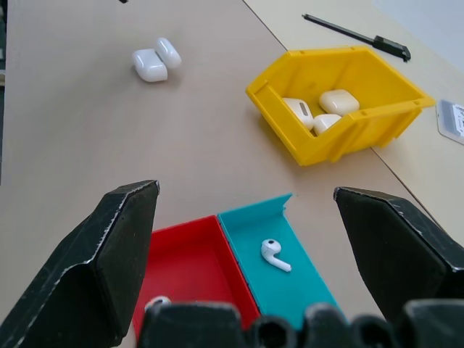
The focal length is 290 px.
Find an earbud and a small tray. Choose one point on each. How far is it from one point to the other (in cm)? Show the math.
Earbud: pixel (271, 246), depth ≈ 23.4 cm
Small tray: pixel (192, 266), depth ≈ 22.0 cm
Gap in the image plane ≈ 6.4 cm
Depth gap = 23.4 - 22.0 = 1.4 cm
Total distance = sqrt(gap in the image plane^2 + depth gap^2) = sqrt(6.4^2 + 1.4^2) = 6.6 cm
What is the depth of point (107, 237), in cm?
6.1
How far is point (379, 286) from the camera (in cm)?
7.6
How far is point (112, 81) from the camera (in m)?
0.340
